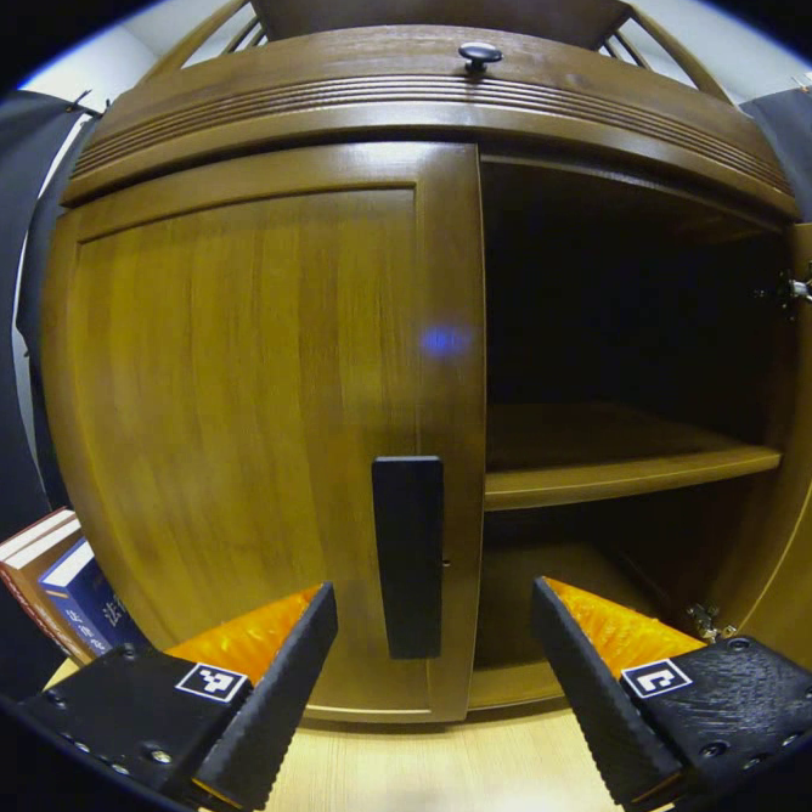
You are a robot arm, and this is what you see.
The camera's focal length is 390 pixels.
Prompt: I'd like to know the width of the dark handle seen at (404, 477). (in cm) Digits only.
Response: 3.3

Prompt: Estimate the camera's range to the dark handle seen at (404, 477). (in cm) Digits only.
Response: 17.5

